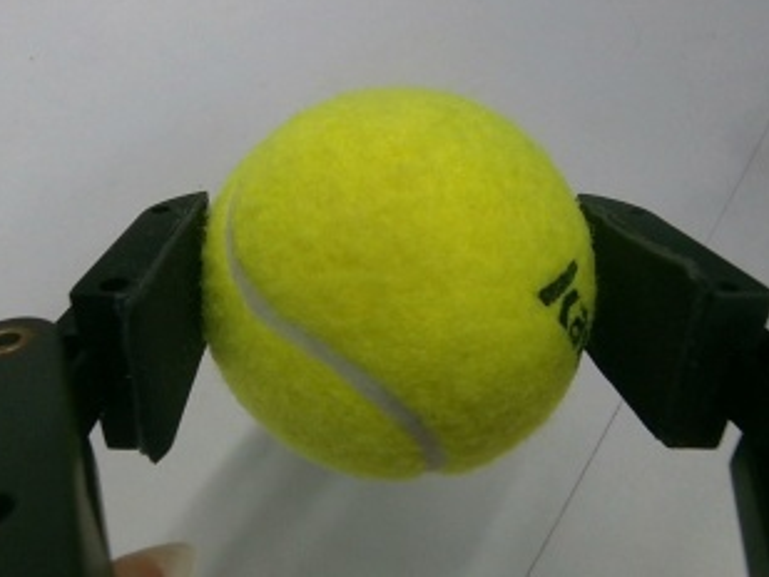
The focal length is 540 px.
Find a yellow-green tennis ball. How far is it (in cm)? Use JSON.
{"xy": [396, 259], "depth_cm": 6.0}
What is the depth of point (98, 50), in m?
0.22
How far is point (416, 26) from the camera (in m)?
0.25
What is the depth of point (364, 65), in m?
0.23
